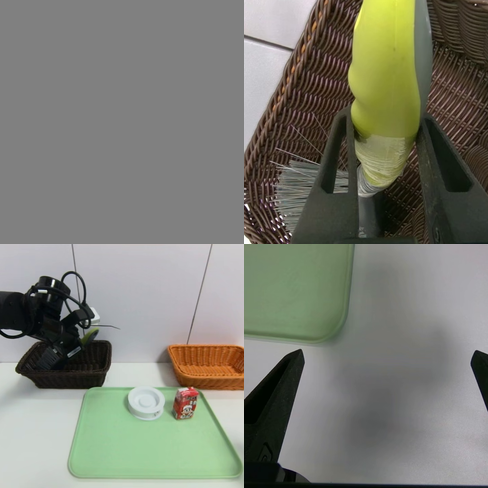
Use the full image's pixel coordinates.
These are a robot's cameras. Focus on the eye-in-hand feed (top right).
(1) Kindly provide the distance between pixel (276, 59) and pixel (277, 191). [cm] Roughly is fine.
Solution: 14 centimetres
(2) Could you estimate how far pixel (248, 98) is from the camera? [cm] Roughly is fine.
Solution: 23 centimetres
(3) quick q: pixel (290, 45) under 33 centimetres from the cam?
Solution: yes
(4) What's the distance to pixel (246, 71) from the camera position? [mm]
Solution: 211 millimetres
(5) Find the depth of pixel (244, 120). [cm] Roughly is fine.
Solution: 24 centimetres
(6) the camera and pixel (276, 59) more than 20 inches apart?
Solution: no
